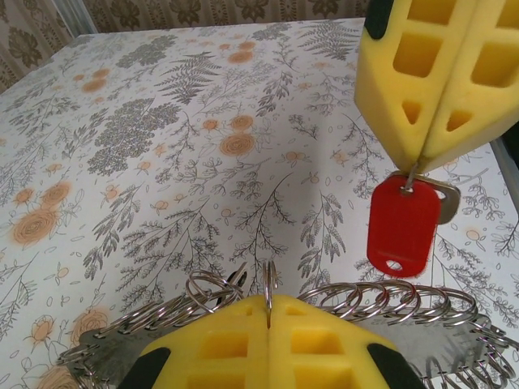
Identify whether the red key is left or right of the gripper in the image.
right

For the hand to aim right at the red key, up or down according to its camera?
up

